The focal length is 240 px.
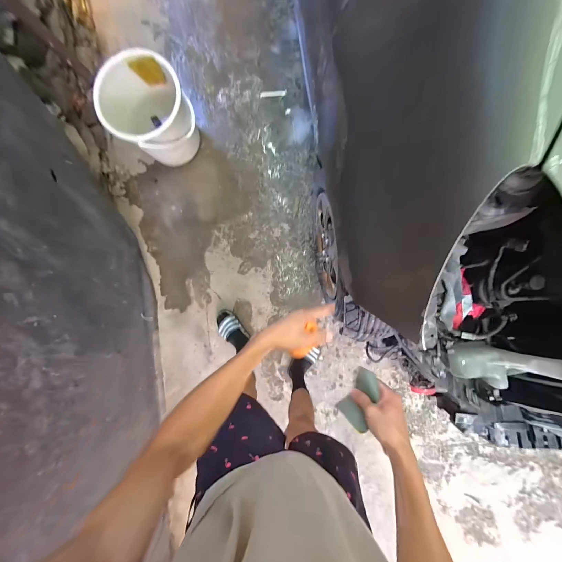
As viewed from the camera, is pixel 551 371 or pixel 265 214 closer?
pixel 551 371

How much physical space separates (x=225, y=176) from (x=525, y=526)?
7.360ft

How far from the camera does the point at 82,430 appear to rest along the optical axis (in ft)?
2.772

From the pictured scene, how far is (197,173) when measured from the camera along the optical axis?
1211 mm

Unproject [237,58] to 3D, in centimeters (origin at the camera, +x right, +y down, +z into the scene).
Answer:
(-21.5, -110.4, 118.6)

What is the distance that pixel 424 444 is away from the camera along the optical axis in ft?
3.806

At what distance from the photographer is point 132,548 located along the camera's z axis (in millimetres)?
198

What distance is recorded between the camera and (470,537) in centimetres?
116.2

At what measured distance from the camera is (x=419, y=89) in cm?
36.3

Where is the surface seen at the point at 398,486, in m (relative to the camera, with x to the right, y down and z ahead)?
(0.175, 0.304, 0.354)

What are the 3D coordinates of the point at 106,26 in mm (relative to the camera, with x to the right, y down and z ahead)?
(-910, -1328, 1244)

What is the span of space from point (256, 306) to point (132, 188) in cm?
89.6

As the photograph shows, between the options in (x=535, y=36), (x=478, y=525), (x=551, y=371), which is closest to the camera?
(x=535, y=36)

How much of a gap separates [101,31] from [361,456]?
2.517 metres

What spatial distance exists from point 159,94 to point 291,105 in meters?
0.592

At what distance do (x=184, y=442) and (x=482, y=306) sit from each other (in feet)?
2.126

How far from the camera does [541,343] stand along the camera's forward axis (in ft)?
1.819

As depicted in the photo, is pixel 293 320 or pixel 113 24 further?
pixel 113 24

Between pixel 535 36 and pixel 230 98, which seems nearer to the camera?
pixel 535 36

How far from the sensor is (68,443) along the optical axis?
804 mm

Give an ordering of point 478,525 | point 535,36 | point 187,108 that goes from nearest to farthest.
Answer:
point 535,36 < point 187,108 < point 478,525

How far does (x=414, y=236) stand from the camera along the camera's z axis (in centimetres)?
41.2

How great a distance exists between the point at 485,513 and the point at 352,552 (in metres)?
1.540
